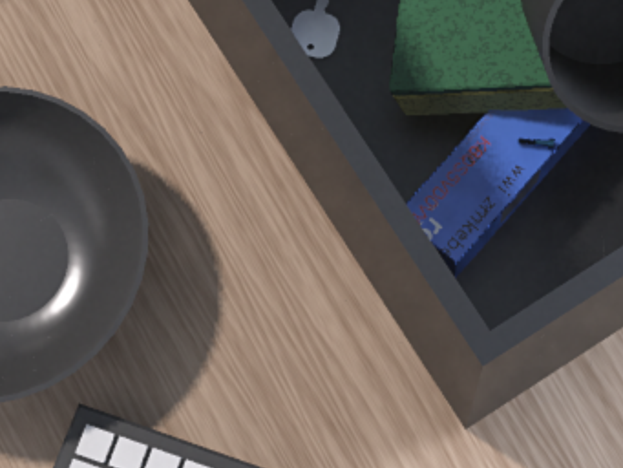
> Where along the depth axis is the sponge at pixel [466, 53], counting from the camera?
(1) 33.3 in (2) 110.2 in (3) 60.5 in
(1)
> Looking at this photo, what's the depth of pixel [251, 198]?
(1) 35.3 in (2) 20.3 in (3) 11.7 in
(1)
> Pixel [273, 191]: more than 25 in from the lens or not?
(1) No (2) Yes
(2)
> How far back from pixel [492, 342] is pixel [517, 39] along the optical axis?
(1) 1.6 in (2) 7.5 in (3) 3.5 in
(2)
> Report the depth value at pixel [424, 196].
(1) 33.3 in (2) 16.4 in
(1)
